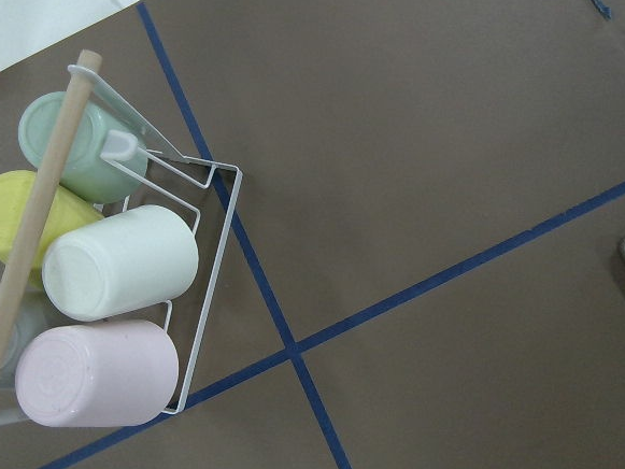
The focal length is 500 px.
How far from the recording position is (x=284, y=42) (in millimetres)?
503

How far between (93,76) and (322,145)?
215mm

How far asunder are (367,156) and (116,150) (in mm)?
227

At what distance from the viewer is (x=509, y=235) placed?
439 mm

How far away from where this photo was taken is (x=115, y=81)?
1.698 ft

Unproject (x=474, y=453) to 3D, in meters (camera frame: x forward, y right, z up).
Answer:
(0.408, 0.133, -0.179)

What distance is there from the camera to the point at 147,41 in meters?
0.522

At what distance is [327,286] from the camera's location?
1.474ft

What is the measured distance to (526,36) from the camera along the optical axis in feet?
1.554

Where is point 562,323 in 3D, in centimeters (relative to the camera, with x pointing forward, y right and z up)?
(41.9, 21.0, -7.5)

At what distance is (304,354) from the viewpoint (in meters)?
0.440

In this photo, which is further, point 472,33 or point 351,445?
point 472,33

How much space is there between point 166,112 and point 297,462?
351mm

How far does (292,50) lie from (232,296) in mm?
250

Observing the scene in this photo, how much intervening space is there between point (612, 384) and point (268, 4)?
47.4 cm

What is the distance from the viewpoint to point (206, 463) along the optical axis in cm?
43.2

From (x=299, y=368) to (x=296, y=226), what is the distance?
12.7 cm

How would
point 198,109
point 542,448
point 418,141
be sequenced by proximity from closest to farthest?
point 542,448
point 418,141
point 198,109

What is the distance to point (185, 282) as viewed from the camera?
1.219ft

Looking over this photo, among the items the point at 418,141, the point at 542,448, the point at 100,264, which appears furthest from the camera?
the point at 418,141

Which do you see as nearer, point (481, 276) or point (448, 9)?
point (481, 276)

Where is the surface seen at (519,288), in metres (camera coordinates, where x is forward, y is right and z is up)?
(0.429, 0.178, -0.047)
